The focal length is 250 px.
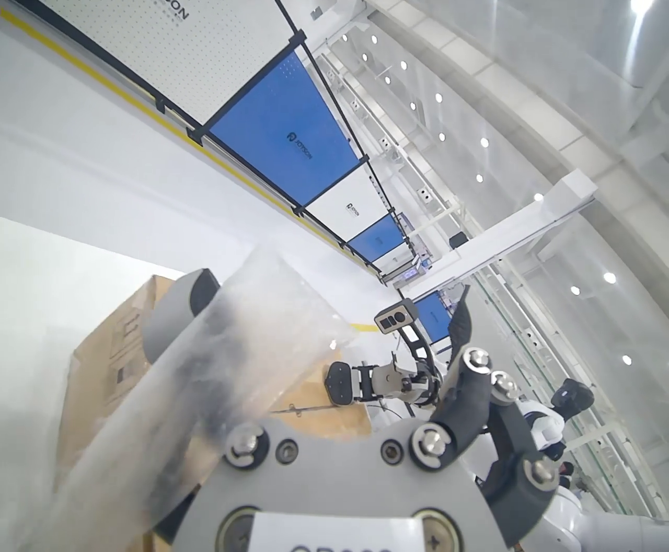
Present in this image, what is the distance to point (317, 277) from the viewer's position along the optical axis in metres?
2.872

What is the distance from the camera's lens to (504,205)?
8.036m

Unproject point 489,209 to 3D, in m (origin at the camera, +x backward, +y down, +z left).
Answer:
(-8.218, -2.241, -5.001)

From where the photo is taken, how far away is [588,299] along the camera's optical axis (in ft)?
23.969

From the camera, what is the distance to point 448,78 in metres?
8.279

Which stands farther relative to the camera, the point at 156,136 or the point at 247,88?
the point at 247,88

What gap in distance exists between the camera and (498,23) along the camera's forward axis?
20.335 feet

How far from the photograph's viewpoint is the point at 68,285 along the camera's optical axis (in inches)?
11.09

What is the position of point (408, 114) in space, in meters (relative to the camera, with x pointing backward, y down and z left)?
(-9.055, -5.991, -2.537)

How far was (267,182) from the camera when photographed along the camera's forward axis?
8.997 ft

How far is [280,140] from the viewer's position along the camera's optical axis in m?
2.391

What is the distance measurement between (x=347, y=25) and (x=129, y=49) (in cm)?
1049.9

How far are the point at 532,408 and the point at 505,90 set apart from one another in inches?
360.35

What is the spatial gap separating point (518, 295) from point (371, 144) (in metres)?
7.207

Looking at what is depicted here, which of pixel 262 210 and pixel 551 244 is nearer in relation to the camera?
pixel 262 210

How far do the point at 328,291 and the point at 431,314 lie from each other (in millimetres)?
5816

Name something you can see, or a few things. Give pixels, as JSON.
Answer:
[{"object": "clear crumpled strip", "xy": [236, 341]}]

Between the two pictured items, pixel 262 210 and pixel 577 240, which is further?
pixel 577 240
